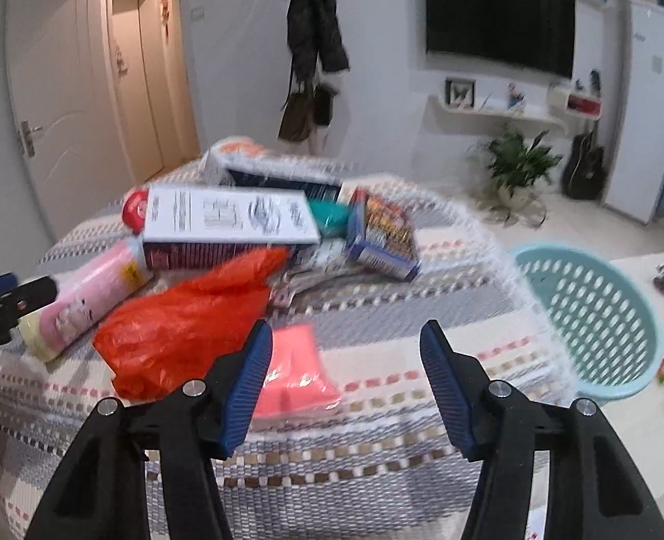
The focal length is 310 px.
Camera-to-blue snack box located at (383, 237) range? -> about 242 mm
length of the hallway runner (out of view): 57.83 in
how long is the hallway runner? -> 57.83 in
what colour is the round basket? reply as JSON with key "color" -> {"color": "light teal"}
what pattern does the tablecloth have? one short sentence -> It has grey and white stripes with rows of small dashes between them.
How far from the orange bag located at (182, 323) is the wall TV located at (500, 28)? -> about 1992 mm
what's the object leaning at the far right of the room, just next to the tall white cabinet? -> a guitar
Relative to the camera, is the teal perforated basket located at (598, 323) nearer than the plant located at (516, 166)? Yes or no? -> yes
